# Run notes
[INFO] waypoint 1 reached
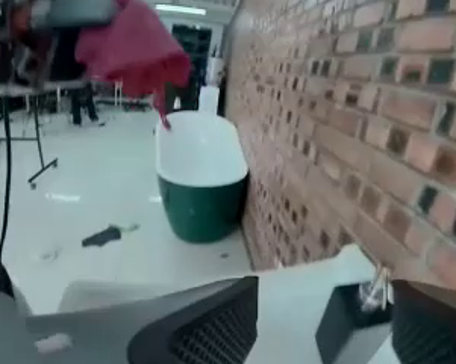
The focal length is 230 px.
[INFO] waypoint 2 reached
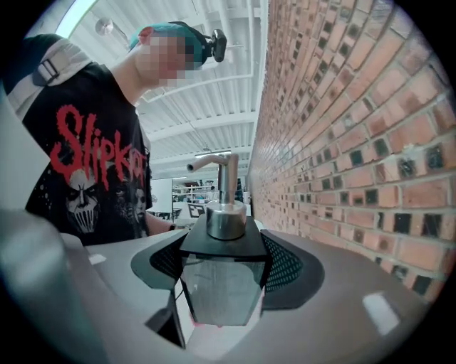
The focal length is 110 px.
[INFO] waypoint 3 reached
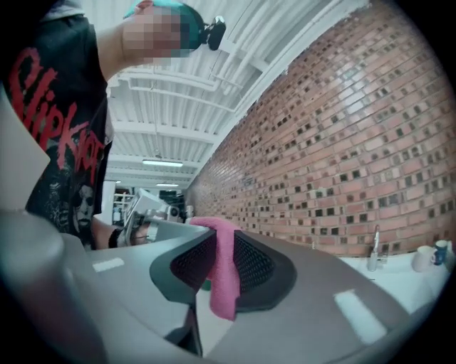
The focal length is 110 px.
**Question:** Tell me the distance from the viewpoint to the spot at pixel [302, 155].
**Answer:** Its depth is about 0.691 m.

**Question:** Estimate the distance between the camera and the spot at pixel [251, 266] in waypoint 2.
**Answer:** The depth is 0.067 m.

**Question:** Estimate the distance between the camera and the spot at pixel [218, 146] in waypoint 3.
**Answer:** About 2.257 m from the camera.

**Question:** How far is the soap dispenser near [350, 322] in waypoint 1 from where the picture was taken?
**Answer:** It's 0.194 m away.

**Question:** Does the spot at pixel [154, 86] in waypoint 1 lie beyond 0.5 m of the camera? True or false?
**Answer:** false

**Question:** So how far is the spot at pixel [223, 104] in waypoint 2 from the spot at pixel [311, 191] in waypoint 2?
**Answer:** About 2.099 m, straight-line.

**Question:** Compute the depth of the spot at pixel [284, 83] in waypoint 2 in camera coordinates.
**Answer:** The depth is 0.421 m.

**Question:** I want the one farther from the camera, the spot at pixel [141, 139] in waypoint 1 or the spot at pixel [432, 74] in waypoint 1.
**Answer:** I think the spot at pixel [141, 139] in waypoint 1.

